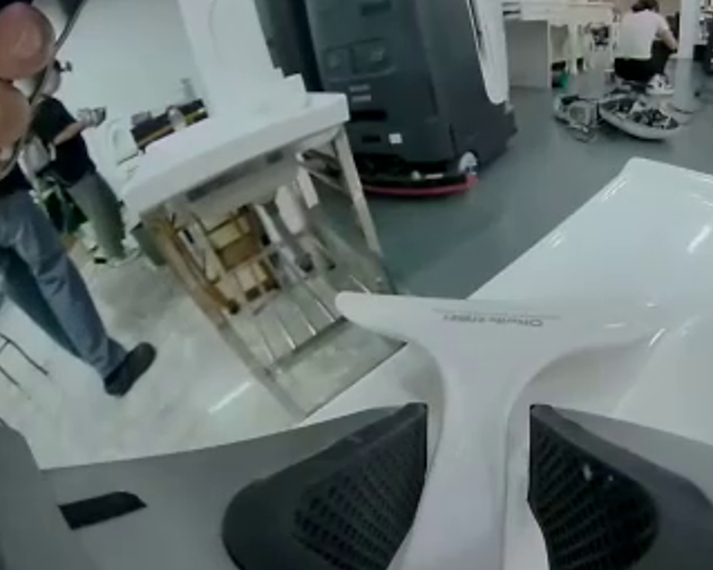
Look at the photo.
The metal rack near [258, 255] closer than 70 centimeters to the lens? no
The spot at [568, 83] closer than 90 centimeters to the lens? no
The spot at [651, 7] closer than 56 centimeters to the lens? no
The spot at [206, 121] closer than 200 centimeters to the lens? yes
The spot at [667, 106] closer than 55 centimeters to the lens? no
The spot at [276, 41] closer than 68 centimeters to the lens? no
